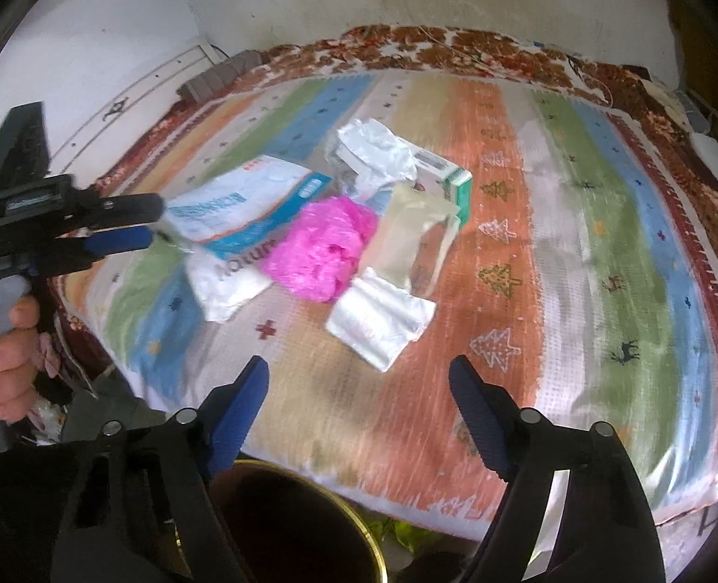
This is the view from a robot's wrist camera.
Of the surface at (x=229, y=443) and the surface at (x=442, y=149), the camera is closer to the surface at (x=229, y=443).
Ranking the surface at (x=571, y=199) and the surface at (x=215, y=192) by depth, the farther comes out as the surface at (x=571, y=199).
The camera is separated from the surface at (x=135, y=400) by 81.0 cm.
The surface at (x=144, y=278) sits 33.6 cm from the camera.
